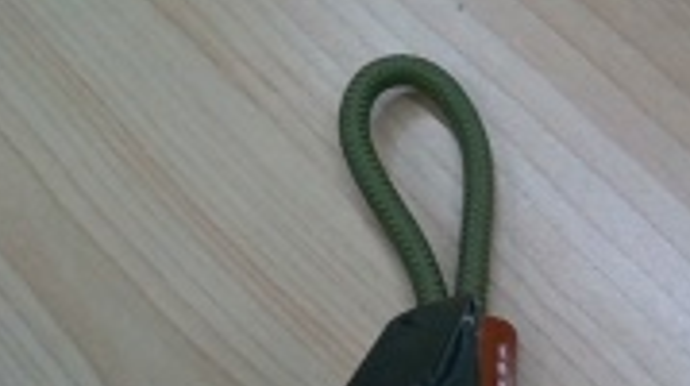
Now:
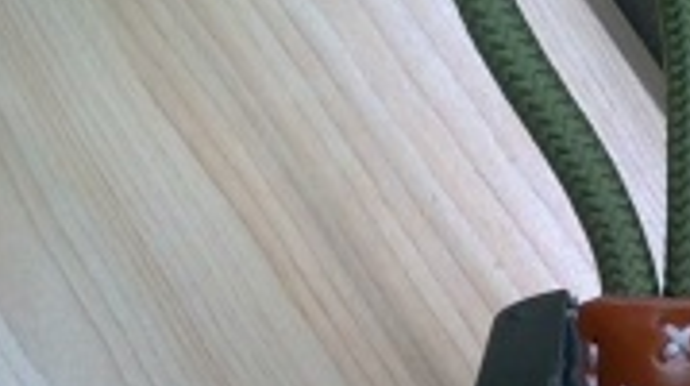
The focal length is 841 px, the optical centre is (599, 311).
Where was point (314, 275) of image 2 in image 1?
[256, 57]
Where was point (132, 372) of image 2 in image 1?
[69, 194]
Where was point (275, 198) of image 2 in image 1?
out of view
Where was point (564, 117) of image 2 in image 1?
moved
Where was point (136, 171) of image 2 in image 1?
out of view
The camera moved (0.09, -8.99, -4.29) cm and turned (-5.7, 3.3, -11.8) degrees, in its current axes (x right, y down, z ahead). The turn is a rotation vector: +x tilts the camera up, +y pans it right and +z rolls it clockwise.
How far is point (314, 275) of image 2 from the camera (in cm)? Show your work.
In image 1: (256, 57)
Lens distortion: small
Without the rotation = (256, 57) rotated by (5.7, -3.3, 11.8) degrees = (256, -120)
Parallax in y = -120 - 275 = -395 px
Pixels from centre = -120 - 311 = -431 px
Depth = (focal length * move down - pixels from centre * move ahead) / parallax = (841 * (-8.99) - (-431) * (-4.29)) / (-395) = (-7560.59 - 1848.99) / (-395) = -9409.58 / (-395) = 23.8 cm
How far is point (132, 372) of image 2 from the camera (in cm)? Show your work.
In image 1: (69, 194)
Lens distortion: small
Without the rotation = (69, 194) rotated by (5.7, -3.3, 11.8) degrees = (31, -18)
Parallax in y = -18 - 372 = -390 px
Pixels from centre = -18 - 311 = -329 px
Depth = (focal length * move down - pixels from centre * move ahead) / parallax = (841 * (-8.99) - (-329) * (-4.29)) / (-390) = (-7560.59 - 1411.41) / (-390) = -8972 / (-390) = 23.0 cm
